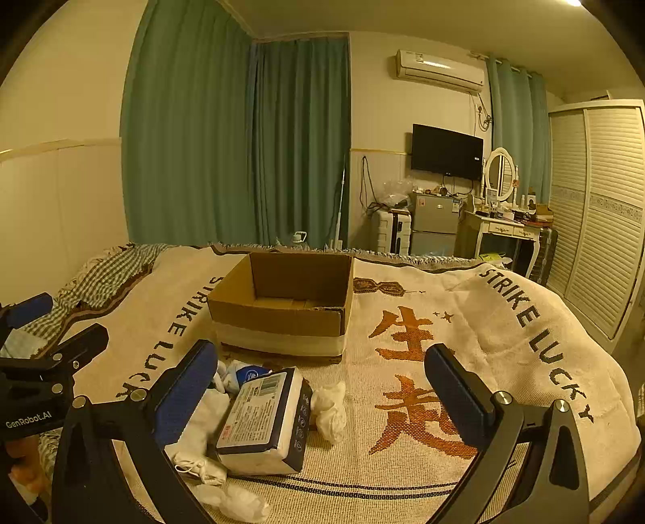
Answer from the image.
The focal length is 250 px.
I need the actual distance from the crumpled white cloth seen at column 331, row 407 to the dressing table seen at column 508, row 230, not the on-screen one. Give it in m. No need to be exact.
2.2 metres
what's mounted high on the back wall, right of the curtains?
It's a white air conditioner unit.
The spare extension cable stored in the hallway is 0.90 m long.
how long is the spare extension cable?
The spare extension cable is 0.90 m long.
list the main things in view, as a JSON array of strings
["open cardboard box", "small white and dark box", "crumpled white items", "blanket", "black gripper arms", "green curtains", "air conditioner", "TV", "mini fridge", "suitcase", "dressing table with mirror", "louvered wardrobe"]
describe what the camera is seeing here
Black gripper arms reach over a bed with a patterned blanket, an open cardboard box, a smaller box and some white items, in a bedroom with green curtains and furniture along the back.
